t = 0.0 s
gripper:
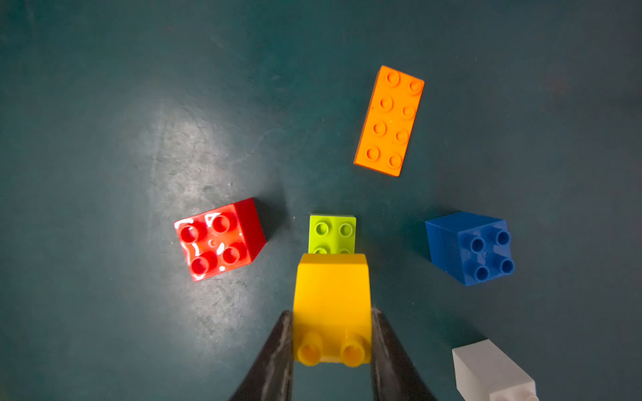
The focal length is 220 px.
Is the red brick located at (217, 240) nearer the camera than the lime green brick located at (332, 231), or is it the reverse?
the red brick
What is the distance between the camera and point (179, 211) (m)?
0.154 m
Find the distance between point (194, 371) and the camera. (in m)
0.160 m
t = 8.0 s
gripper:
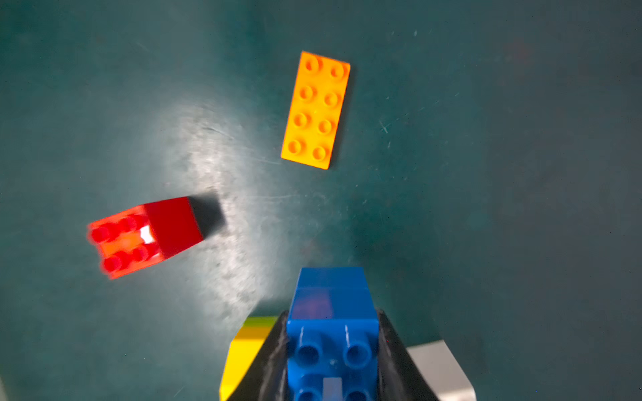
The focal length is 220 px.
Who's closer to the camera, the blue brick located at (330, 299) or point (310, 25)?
the blue brick located at (330, 299)
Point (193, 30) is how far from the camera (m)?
0.155 m
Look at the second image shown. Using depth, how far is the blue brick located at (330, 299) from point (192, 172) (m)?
0.133 m
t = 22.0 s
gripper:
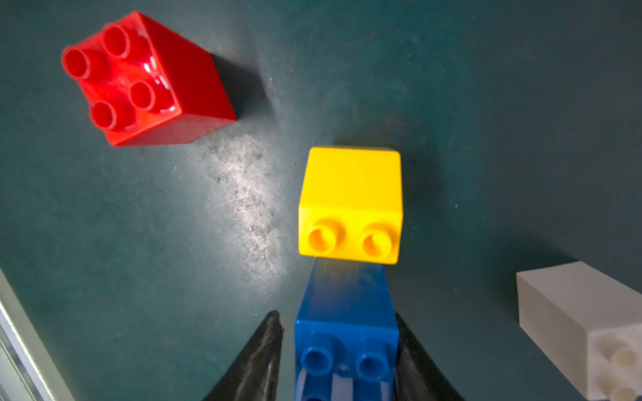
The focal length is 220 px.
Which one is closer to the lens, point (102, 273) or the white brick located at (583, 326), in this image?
the white brick located at (583, 326)
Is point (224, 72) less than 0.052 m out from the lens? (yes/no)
no
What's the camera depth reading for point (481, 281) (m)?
0.125 m
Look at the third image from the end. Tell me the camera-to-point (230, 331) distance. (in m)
0.161 m
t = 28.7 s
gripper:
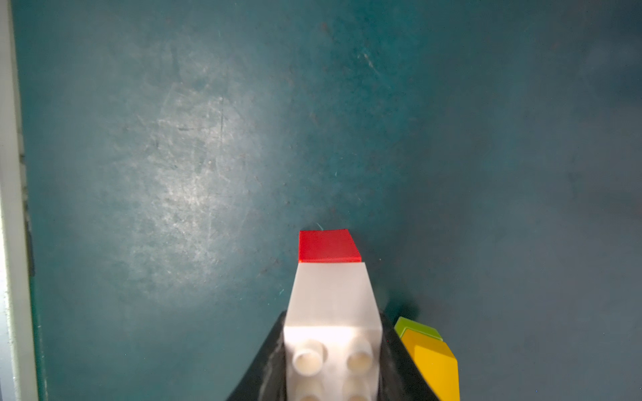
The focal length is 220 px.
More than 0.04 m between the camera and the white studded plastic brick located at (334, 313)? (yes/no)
yes
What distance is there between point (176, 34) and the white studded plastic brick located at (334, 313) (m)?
0.150 m
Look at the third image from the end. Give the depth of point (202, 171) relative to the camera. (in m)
0.162 m
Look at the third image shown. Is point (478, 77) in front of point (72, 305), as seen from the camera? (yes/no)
yes
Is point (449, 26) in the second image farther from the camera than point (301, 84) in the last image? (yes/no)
yes
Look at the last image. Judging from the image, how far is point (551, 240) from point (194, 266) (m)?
0.270 m
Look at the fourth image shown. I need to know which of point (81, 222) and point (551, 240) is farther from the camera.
point (551, 240)
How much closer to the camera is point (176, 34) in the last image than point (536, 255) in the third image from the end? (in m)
0.045 m
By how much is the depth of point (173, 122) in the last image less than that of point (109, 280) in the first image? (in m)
0.024 m
